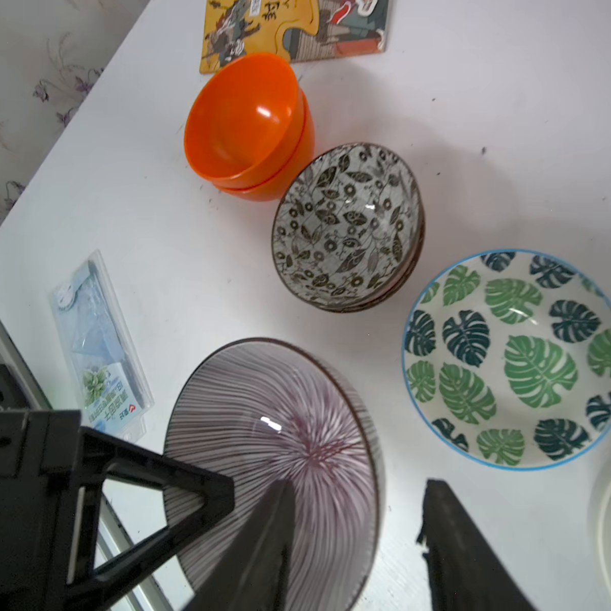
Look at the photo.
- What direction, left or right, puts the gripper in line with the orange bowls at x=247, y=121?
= left
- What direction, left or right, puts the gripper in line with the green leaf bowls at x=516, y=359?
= right
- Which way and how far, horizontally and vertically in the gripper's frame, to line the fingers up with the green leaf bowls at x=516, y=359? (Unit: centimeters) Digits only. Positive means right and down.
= (11.4, 5.3)
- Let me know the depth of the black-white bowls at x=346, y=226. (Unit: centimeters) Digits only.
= 29.4
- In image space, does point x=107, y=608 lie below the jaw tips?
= yes
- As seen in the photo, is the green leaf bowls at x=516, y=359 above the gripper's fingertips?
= yes
